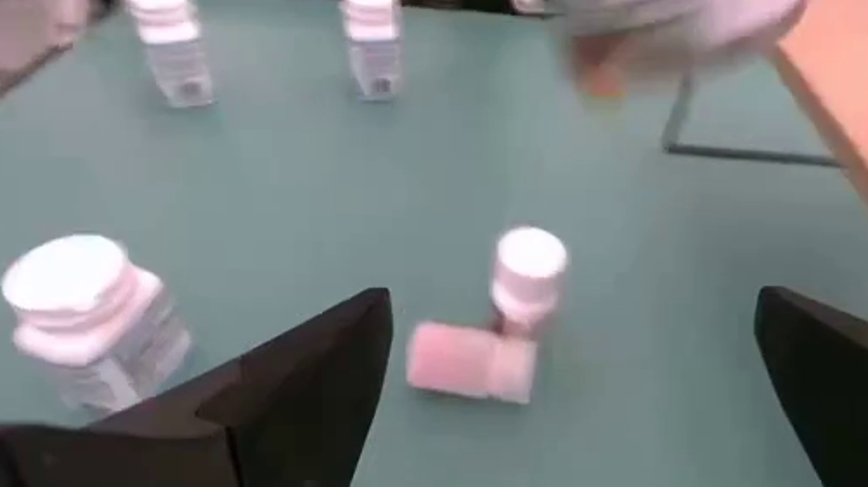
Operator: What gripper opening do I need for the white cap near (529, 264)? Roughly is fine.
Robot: Something like 3 centimetres.
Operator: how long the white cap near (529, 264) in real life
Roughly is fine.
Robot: I make the white cap near (529, 264) about 5 centimetres.
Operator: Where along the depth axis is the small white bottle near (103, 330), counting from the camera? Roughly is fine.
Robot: Roughly 23 centimetres.
